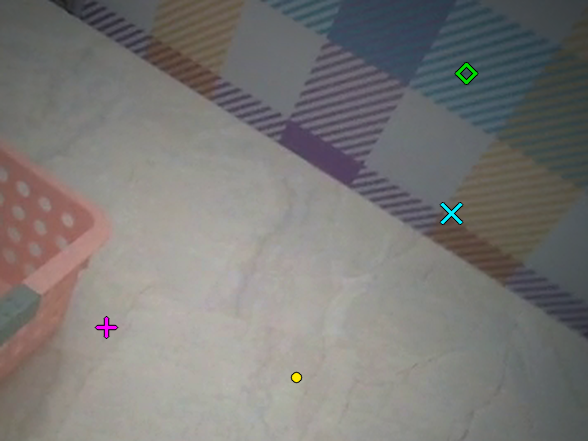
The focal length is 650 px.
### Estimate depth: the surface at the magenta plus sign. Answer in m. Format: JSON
{"value_m": 0.364}

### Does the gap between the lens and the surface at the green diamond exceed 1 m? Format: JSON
{"value": false}

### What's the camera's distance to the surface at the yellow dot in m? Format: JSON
{"value_m": 0.394}

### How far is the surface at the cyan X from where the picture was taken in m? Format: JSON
{"value_m": 0.637}

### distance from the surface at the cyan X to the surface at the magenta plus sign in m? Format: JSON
{"value_m": 0.381}

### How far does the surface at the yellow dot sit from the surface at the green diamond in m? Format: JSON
{"value_m": 0.323}

